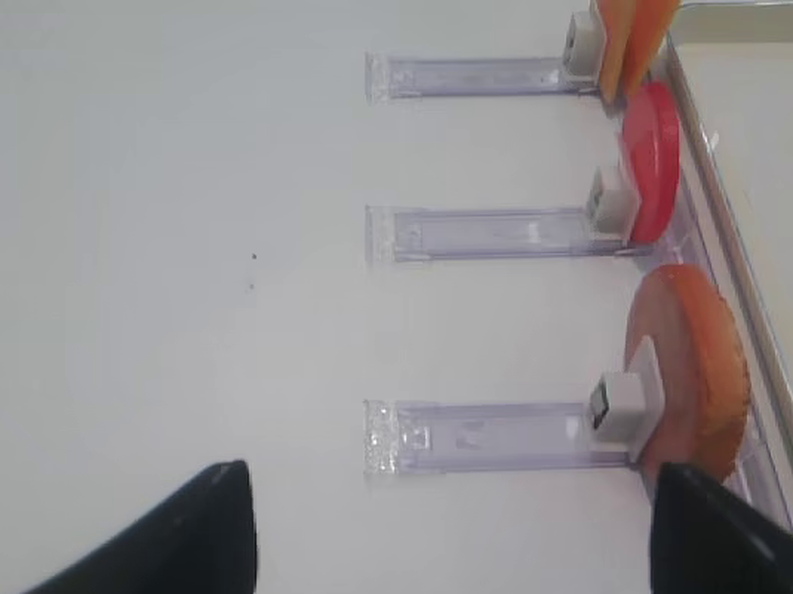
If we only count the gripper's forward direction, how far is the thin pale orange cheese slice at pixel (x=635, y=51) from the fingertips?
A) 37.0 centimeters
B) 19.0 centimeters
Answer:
A) 37.0 centimeters
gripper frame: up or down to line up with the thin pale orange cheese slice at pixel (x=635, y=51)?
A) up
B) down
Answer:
A) up
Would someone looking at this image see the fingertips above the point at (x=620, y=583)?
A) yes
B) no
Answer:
A) yes
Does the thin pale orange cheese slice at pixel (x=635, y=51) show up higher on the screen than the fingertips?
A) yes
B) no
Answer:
A) yes
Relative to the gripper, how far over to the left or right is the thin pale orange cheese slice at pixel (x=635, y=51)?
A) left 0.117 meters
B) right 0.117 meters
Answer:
B) right 0.117 meters
